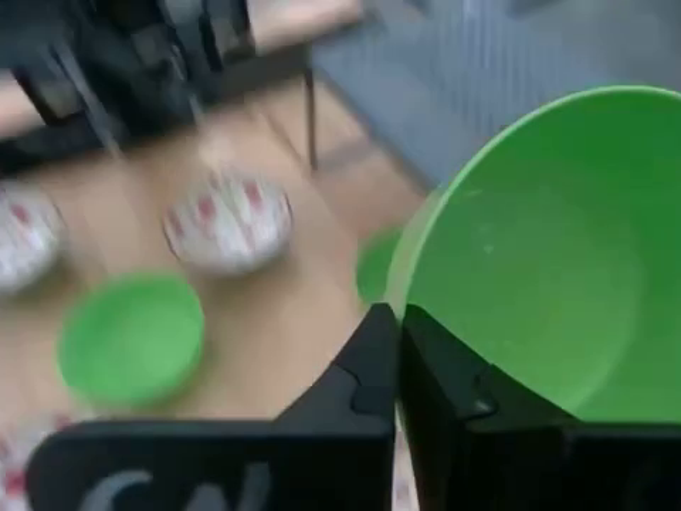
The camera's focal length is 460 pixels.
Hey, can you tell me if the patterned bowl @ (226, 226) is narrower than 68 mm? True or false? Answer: False
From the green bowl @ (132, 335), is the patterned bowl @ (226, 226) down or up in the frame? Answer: up
